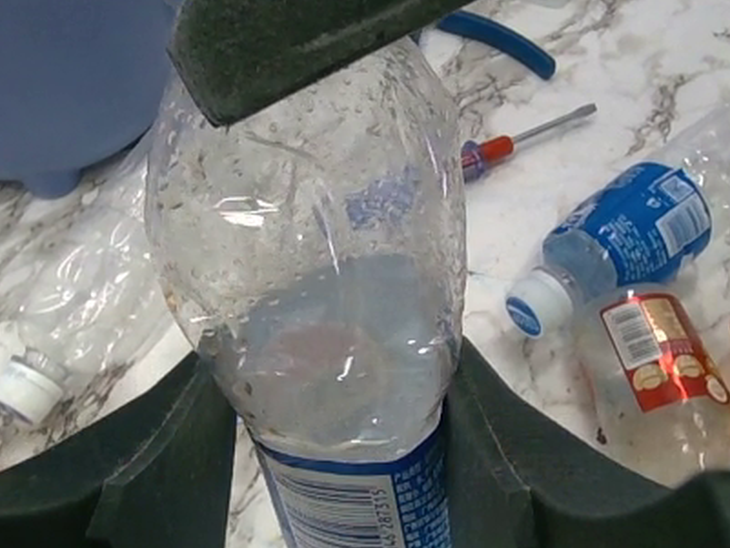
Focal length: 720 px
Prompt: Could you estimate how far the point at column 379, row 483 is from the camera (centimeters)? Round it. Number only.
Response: 12

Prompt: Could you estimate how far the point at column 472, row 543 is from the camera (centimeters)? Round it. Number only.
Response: 10

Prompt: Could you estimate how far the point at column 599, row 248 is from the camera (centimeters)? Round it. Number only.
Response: 36

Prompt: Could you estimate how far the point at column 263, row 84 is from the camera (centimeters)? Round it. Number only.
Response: 9

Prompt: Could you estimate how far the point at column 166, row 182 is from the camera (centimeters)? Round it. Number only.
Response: 10

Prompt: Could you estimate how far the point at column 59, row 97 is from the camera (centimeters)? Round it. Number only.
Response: 42

